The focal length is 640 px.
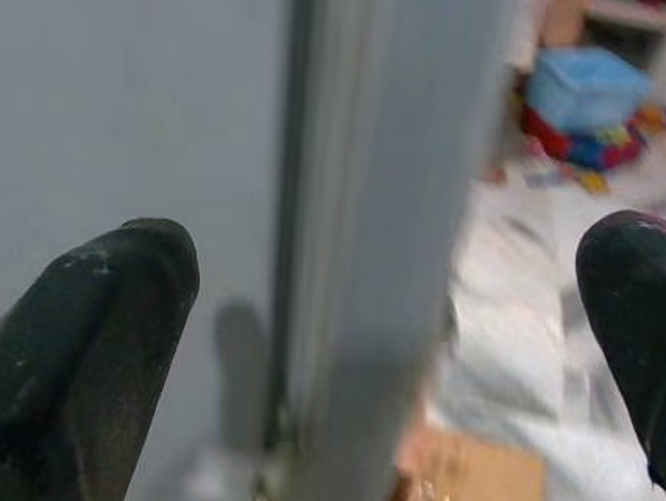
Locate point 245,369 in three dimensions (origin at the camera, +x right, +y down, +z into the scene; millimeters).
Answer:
(-21, 29, 158)

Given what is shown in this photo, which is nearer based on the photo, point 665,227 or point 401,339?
point 665,227

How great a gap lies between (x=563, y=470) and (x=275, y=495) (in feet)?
3.189

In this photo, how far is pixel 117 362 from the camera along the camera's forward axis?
2.88 inches

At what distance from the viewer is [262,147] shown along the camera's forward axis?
0.402 ft

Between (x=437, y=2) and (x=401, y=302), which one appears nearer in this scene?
(x=437, y=2)

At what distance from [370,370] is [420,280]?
0.085ft

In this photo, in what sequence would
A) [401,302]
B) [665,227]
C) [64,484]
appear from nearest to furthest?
[64,484]
[665,227]
[401,302]

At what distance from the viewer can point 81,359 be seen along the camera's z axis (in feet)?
0.214

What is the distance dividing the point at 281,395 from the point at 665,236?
104 millimetres

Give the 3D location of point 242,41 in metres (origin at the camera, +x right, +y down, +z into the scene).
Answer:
(-0.017, -0.039, 0.117)

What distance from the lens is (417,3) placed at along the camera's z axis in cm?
9.5

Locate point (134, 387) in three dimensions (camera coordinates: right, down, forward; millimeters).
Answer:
(-24, 17, 80)

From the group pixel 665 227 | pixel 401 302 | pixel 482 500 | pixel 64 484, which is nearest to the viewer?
pixel 64 484

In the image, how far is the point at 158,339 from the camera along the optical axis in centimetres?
8.8

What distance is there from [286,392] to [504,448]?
3.155 ft

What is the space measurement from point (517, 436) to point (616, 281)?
1052 millimetres

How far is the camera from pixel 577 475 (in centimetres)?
101.9

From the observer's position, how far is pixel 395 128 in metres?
0.110

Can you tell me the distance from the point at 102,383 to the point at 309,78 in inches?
2.63

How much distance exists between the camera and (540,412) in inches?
43.40

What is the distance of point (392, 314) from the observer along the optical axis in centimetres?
12.6

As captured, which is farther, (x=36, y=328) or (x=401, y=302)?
(x=401, y=302)
